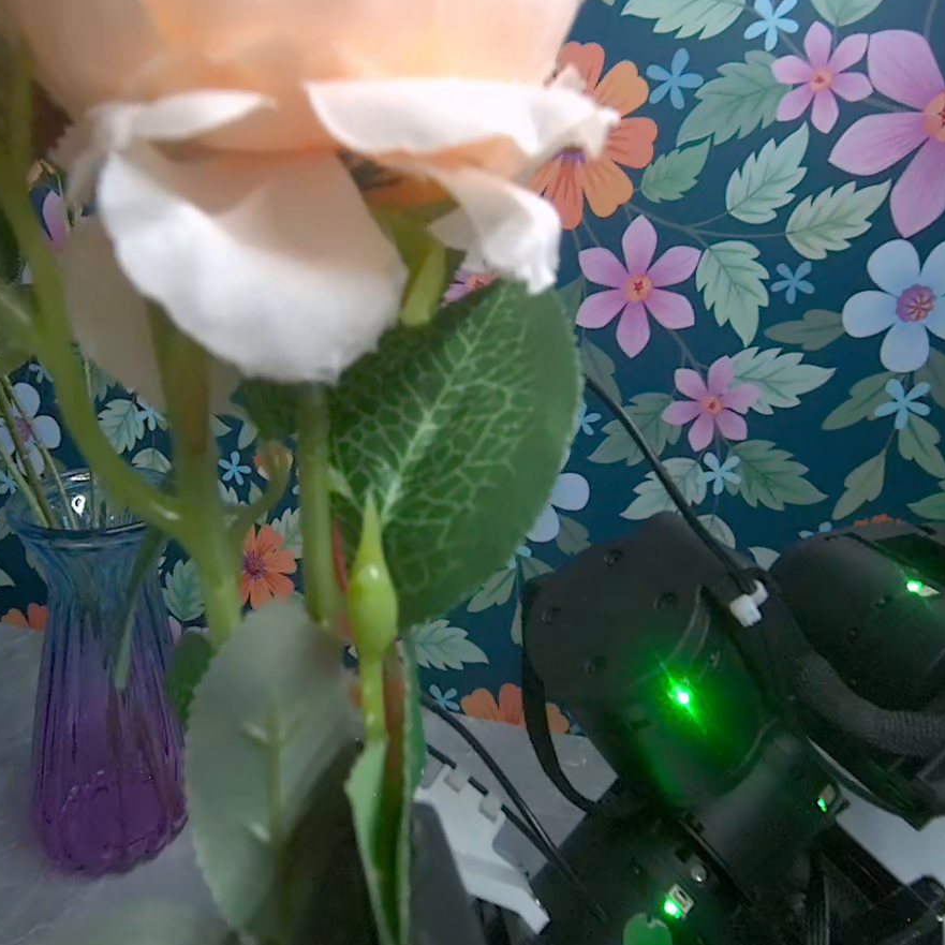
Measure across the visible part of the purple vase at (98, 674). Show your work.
True size ≈ 22.0 cm
Edge pixels: (87, 519), (114, 873)
Size in the image = sqrt((114 - 87)^2 + (873 - 519)^2) = 355 px
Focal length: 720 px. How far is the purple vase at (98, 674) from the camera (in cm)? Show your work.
Depth = focal length * true size / size in the image = 720 * 22.0 / 355 = 44.6 cm
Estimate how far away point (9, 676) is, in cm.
63.2
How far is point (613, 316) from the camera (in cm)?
57.0
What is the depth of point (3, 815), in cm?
49.0
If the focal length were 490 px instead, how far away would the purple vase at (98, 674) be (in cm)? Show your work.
Depth = focal length * true size / size in the image = 490 * 22.0 / 355 = 30.4 cm
